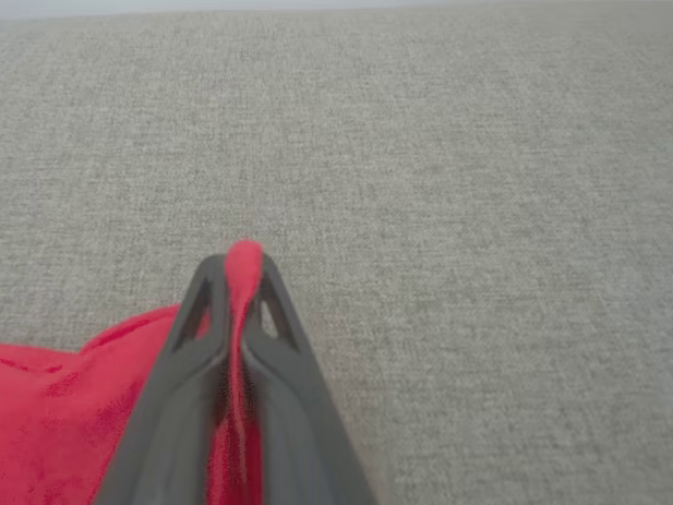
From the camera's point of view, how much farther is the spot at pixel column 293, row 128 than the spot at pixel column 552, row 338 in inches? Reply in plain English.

How much farther the spot at pixel column 293, row 128 is than the spot at pixel column 552, row 338 from the camera: 1.6 inches.

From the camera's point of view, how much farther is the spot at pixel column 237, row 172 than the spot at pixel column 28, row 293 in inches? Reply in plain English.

How much farther the spot at pixel column 237, row 172 is than the spot at pixel column 28, row 293 from the camera: 1.4 inches.

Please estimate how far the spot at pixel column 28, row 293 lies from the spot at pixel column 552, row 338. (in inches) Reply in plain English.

Measured in 3D, the distance from the spot at pixel column 28, row 293 to the spot at pixel column 552, row 338 is 5.0 inches.

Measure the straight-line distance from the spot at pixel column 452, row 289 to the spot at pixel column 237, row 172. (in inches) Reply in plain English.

Straight-line distance, the spot at pixel column 452, row 289 to the spot at pixel column 237, row 172: 2.7 inches.

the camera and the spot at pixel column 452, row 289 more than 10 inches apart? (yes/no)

No.

